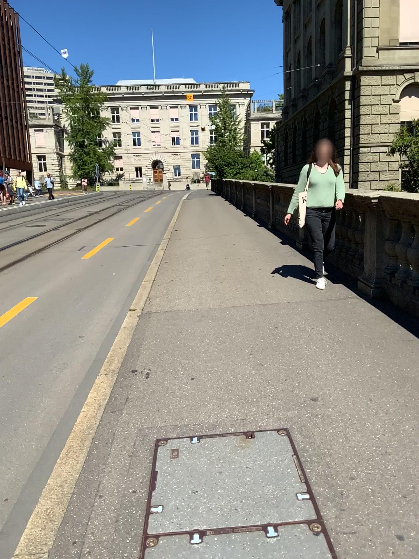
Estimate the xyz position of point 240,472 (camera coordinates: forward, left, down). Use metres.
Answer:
(2.22, -0.15, 0.92)

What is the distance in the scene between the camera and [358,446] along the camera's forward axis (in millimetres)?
2356

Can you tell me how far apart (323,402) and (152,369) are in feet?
4.28

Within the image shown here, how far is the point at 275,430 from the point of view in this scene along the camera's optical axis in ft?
8.32

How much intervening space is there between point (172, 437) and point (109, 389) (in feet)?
2.80

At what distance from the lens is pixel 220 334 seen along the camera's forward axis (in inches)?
164

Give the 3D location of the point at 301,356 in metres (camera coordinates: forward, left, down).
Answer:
(3.56, -0.70, 0.59)

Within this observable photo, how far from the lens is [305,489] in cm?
205

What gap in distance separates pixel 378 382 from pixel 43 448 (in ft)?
6.90

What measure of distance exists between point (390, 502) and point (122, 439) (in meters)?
1.39

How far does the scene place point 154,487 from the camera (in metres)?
2.15

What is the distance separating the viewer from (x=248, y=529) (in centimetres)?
185

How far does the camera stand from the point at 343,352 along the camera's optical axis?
3593 millimetres

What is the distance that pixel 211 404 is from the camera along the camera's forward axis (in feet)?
9.44

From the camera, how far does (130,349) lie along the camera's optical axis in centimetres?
392

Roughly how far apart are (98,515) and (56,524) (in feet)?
0.56

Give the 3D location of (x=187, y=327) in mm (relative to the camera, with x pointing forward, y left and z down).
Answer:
(4393, 205, 458)

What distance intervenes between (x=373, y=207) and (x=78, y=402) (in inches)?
135
